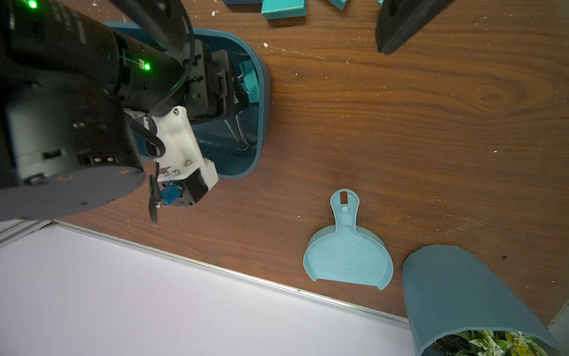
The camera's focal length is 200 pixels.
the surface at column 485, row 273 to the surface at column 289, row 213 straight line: 267 mm.
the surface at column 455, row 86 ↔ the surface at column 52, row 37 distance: 344 mm.
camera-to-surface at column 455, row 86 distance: 232 mm.
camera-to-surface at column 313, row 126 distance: 288 mm.
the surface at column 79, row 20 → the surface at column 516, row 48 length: 375 mm.
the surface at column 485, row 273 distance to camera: 245 mm.
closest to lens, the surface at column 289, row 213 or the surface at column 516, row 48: The surface at column 516, row 48.
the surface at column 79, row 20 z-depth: 113 mm.
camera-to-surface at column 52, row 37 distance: 101 mm.
